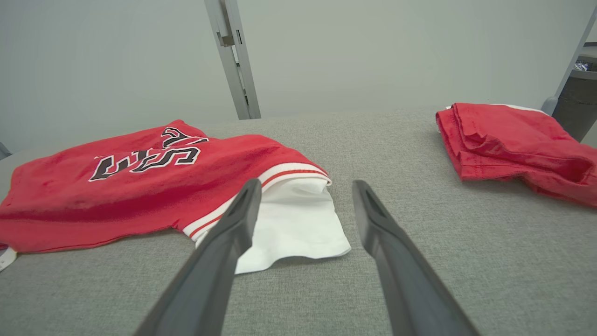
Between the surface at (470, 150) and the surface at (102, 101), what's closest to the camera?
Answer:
the surface at (470, 150)
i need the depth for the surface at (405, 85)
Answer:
0.696 m
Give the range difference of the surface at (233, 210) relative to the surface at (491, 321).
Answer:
-0.056 m
